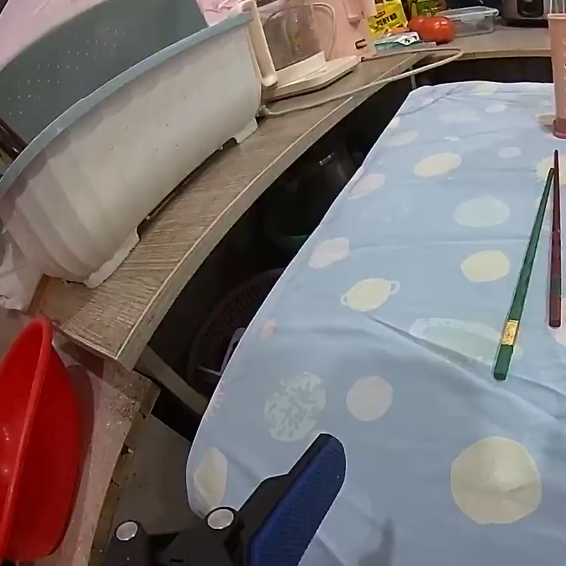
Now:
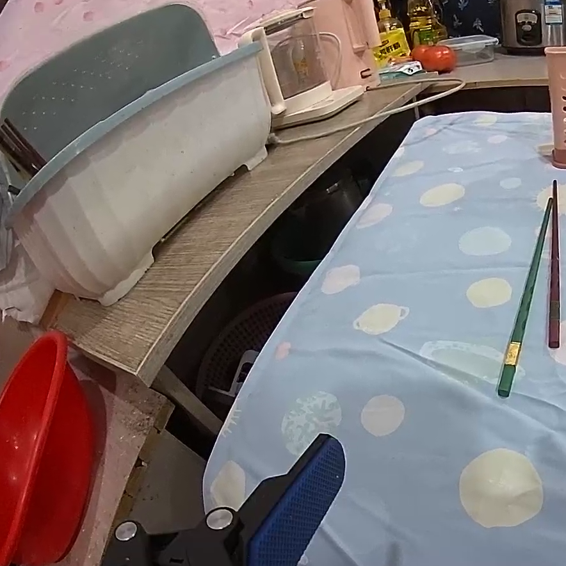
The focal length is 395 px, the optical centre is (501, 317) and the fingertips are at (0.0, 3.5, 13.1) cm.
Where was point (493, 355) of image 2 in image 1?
[489, 334]
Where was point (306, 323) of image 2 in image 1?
[292, 299]
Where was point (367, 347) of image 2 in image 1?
[355, 325]
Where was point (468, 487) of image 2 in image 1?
[460, 479]
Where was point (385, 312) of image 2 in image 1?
[374, 287]
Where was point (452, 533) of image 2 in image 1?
[443, 528]
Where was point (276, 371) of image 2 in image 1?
[260, 350]
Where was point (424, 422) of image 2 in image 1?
[414, 407]
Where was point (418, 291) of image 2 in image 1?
[410, 263]
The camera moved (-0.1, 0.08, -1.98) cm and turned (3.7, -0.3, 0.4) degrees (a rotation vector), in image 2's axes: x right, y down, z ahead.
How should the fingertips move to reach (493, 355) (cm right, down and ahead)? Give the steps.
Match in image 1: (489, 334)
Lens distortion: small
Corrected for the turn = (489, 334) rotated by (-3.7, 0.3, -0.4) degrees = (491, 360)
Parallax in y = 360 - 355 = 5 px, too small to triangulate
Depth by eye: about 26.6 cm
Right of the camera = (x - centre x) * depth / focal length = (493 - 501) * 26.6 / 395 = -0.5 cm
Down from the camera = (y - centre y) * depth / focal length = (355 - 317) * 26.6 / 395 = 2.6 cm
Offset = (right, down, depth) - fingertips = (-0.5, 2.6, 26.6) - (0.0, 3.5, 13.1) = (-0.5, -0.9, 13.5) cm
Between the fingers? no
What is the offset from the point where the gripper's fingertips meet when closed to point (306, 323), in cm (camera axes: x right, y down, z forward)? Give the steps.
Match in image 1: (292, 299)
Lens distortion: too large to triangulate
Depth by eye: about 31.4 cm
Right of the camera: about -17.0 cm
Down from the camera: about 0.5 cm
Offset = (right, down, depth) - fingertips = (-17.0, 0.5, 31.4) - (0.0, 3.5, 13.1) = (-17.0, -3.0, 18.3) cm
Between the fingers? no
